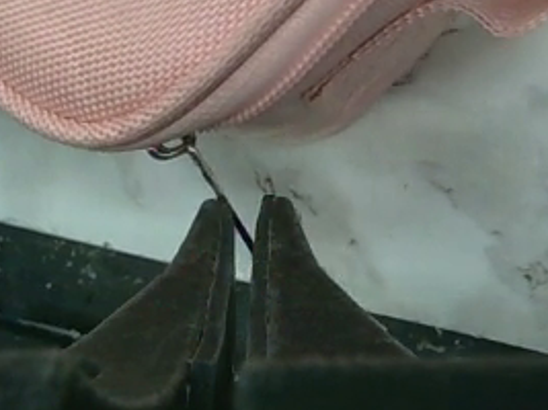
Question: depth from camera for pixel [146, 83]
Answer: About 139 mm

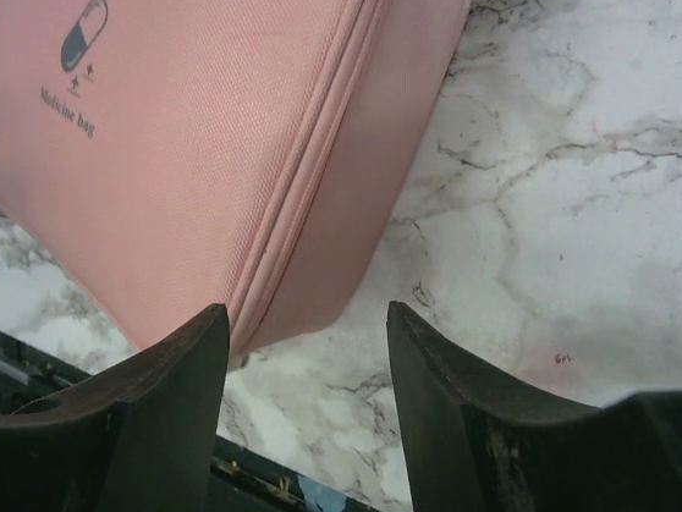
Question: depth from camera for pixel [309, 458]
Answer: About 287 mm

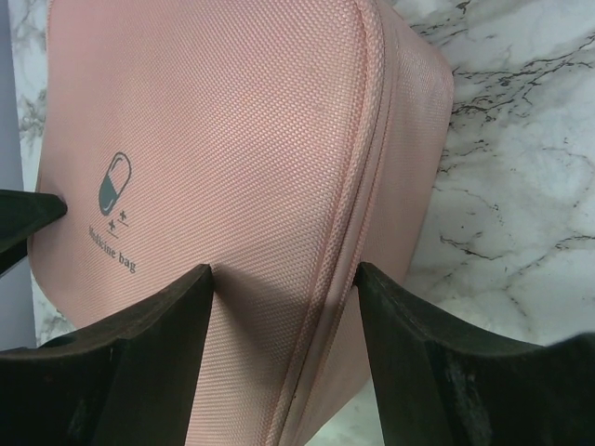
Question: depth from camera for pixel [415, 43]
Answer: About 139 mm

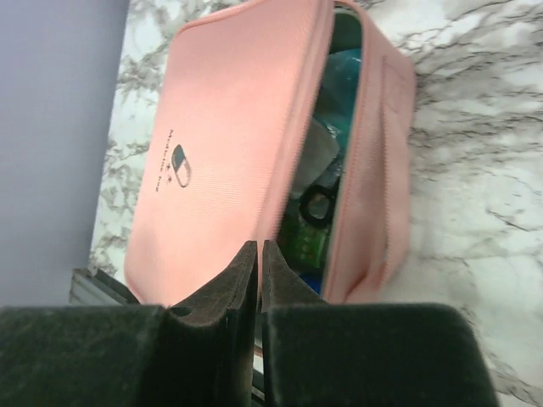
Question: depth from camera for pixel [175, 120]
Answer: About 265 mm

